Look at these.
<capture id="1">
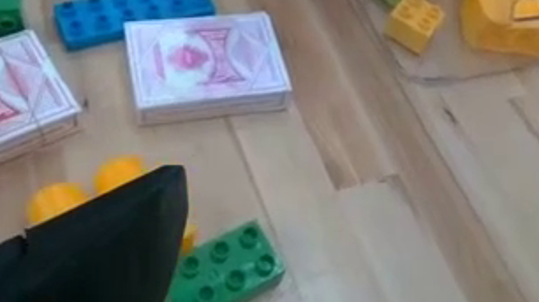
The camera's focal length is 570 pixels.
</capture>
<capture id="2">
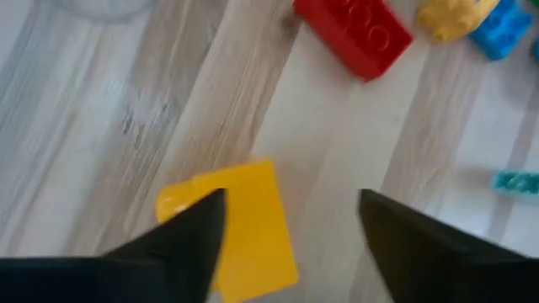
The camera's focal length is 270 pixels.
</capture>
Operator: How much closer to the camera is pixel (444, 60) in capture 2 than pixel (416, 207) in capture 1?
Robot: 16.0 centimetres
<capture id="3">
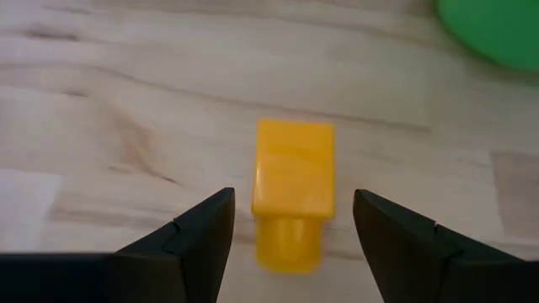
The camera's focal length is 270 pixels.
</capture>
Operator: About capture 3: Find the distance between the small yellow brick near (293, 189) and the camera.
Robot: Approximately 10.7 centimetres
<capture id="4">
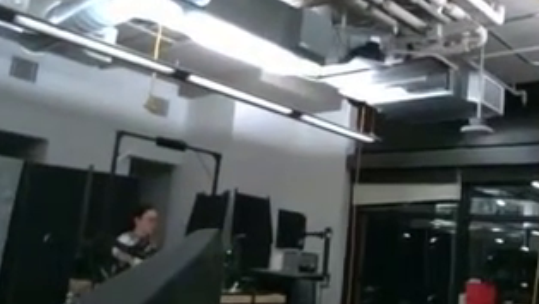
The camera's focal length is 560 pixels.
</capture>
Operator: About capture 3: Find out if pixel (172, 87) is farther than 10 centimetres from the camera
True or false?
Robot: True
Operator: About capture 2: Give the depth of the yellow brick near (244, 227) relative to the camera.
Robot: Approximately 12.7 centimetres
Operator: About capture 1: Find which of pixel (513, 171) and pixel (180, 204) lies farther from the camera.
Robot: Pixel (513, 171)
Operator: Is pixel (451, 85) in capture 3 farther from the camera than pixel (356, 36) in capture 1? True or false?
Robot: False
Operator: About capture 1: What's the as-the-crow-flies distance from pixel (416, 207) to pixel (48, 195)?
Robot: Approximately 20.1 centimetres
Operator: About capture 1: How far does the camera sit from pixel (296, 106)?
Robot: Approximately 37.0 centimetres
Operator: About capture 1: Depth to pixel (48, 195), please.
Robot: Approximately 28.9 centimetres
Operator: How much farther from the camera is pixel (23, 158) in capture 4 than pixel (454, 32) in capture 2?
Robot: 538.9 centimetres
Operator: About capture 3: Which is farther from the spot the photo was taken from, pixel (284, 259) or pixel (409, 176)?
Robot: Pixel (409, 176)
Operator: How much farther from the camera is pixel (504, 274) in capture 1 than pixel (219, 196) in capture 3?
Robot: 23.4 centimetres
